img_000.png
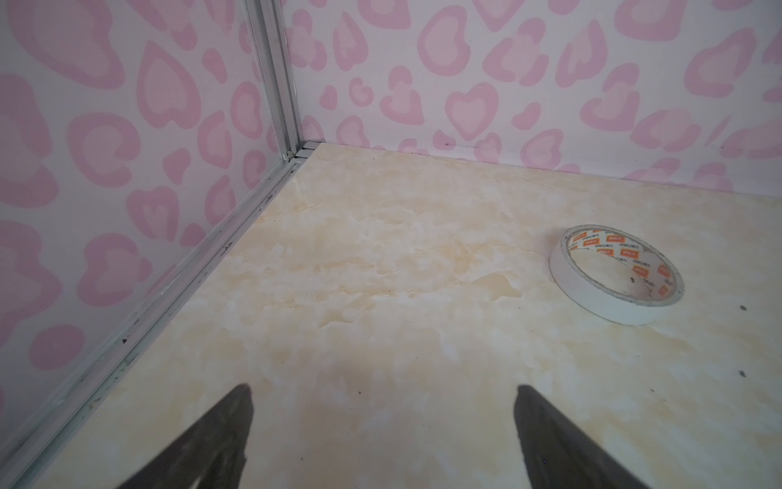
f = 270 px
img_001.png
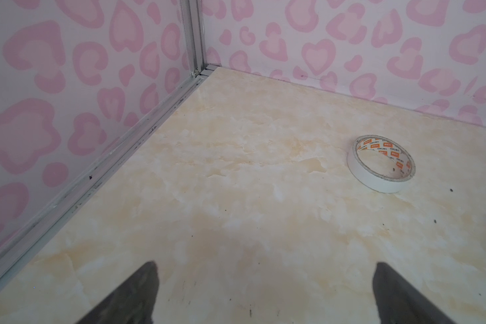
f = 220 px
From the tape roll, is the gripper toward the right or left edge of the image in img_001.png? left
